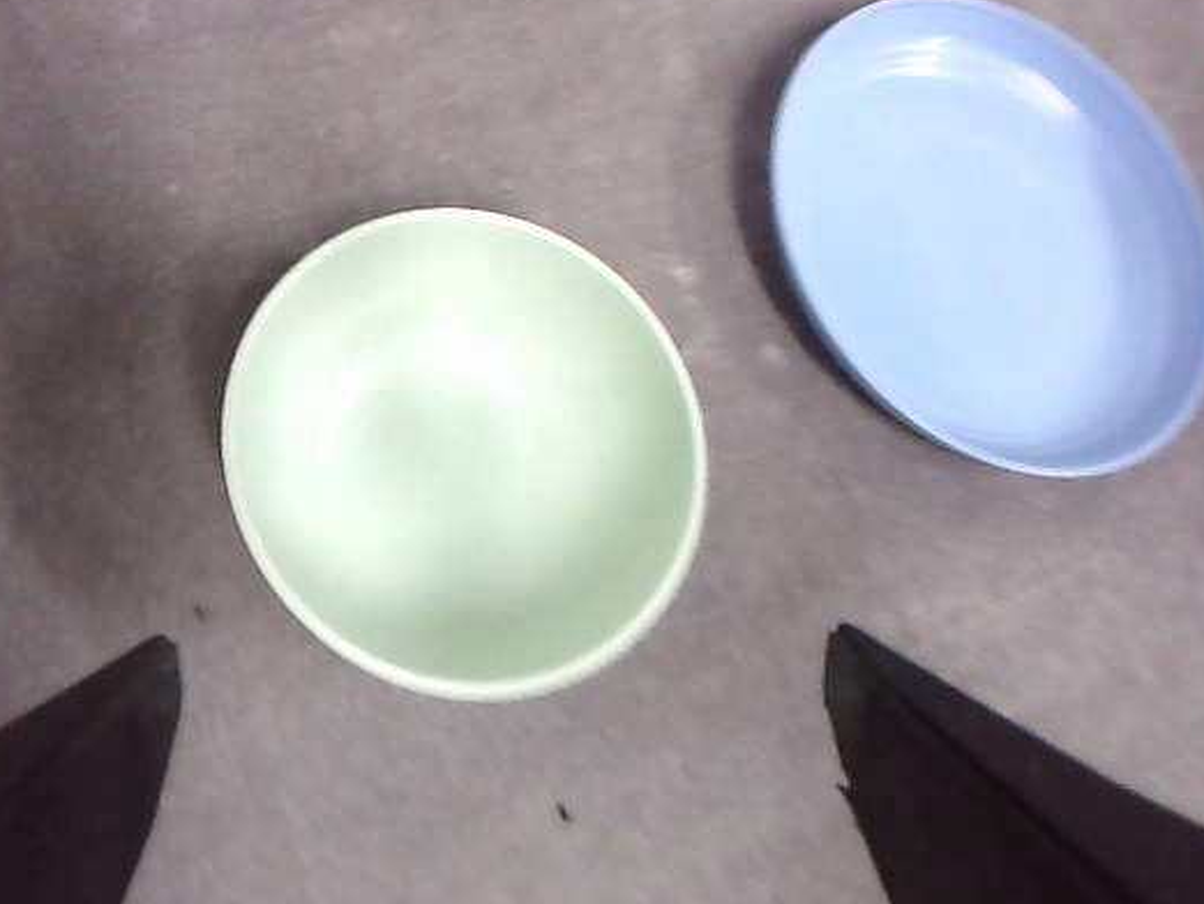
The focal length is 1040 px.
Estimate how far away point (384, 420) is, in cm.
32.6
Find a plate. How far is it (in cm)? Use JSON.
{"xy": [997, 234], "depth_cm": 42.7}
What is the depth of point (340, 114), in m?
0.365
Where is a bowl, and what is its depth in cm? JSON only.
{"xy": [464, 448], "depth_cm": 33.1}
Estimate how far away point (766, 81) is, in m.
0.422
